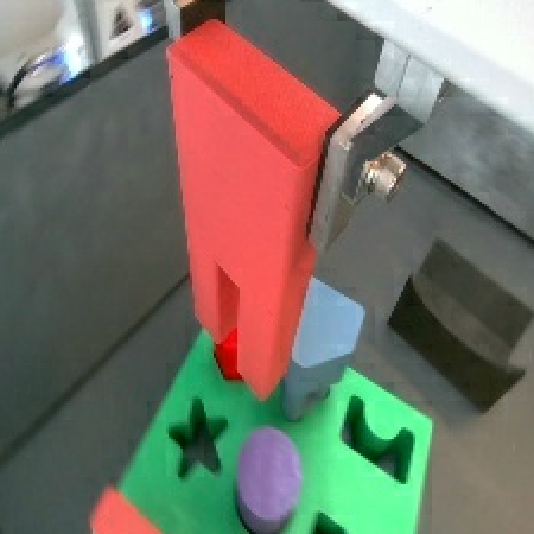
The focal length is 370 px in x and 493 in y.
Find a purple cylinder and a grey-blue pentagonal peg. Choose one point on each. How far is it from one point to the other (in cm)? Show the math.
Purple cylinder: at (269, 480), depth ~ 27.7 cm
Grey-blue pentagonal peg: at (326, 333), depth ~ 28.1 cm
Difference in the image plane ~ 9.3 cm
Depth difference = 28.1 - 27.7 = 0.4 cm
Total distance = sqrt(difference in the image plane**2 + depth difference**2) = sqrt(9.3**2 + 0.4**2) = 9.3 cm
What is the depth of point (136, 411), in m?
0.402
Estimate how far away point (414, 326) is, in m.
0.422
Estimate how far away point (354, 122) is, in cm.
11.0
